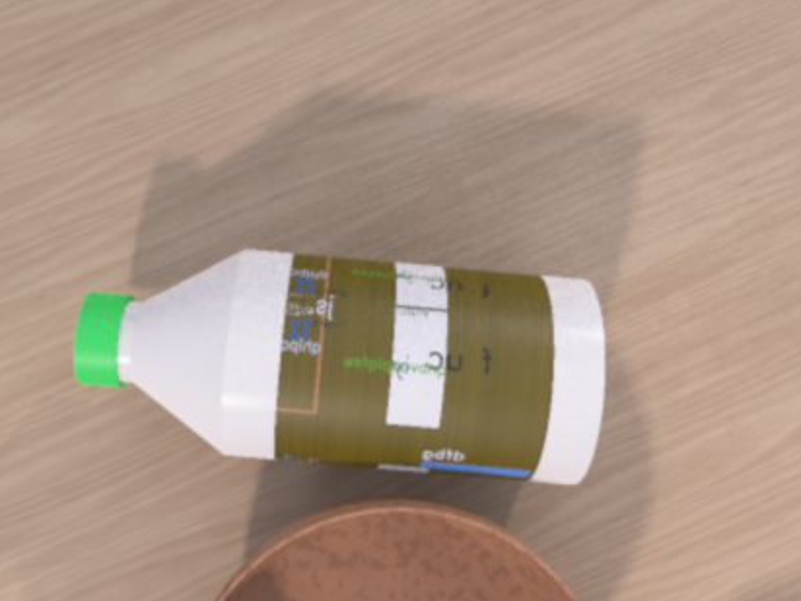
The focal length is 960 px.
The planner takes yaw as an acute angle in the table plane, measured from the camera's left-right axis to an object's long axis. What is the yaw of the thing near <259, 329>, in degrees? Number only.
5
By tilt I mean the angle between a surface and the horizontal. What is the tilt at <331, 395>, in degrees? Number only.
14
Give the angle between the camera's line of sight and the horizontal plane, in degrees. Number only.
86
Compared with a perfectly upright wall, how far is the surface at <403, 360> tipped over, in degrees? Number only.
83
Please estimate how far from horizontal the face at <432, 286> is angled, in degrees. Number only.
54
